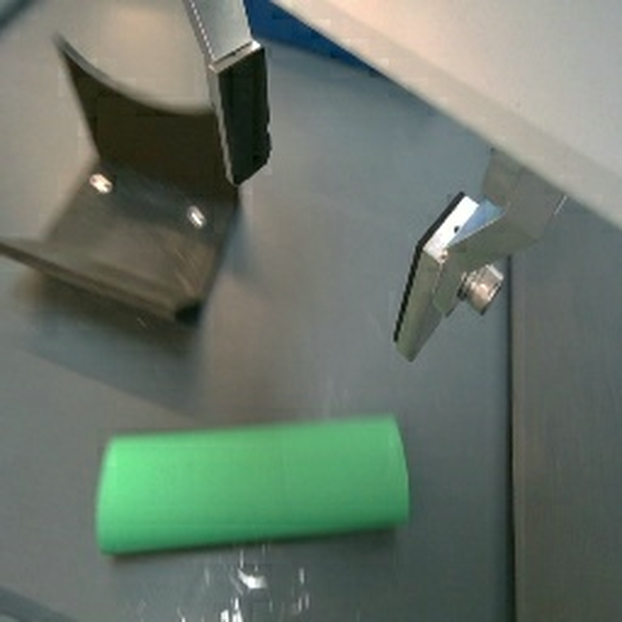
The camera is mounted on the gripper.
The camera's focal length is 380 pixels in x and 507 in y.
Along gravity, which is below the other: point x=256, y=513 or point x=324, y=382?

point x=324, y=382

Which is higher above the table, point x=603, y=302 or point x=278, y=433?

point x=603, y=302

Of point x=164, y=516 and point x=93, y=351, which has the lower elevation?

point x=93, y=351

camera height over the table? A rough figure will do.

9 inches

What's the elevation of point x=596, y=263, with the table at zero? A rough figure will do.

2 inches

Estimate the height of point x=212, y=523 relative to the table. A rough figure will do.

1 inch

